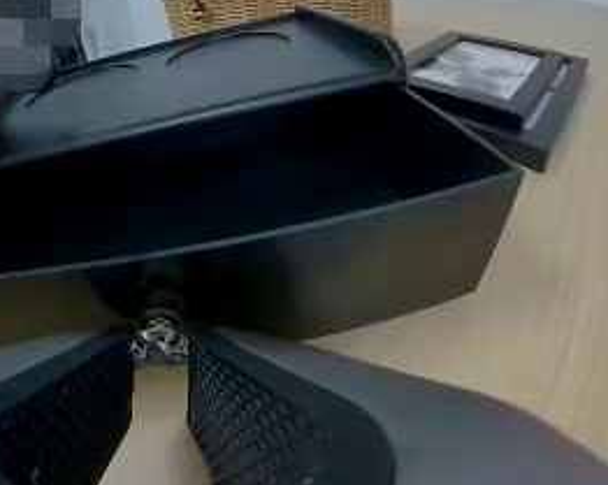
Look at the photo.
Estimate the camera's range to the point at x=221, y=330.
It's roughly 110 mm from the lens.

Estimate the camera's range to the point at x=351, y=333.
It's roughly 154 mm from the lens.

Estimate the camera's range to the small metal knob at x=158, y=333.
It's roughly 104 mm from the lens.

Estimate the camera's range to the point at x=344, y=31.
It's roughly 185 mm from the lens.

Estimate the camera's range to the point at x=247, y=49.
It's roughly 198 mm from the lens.

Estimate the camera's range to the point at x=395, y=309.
It's roughly 148 mm from the lens.

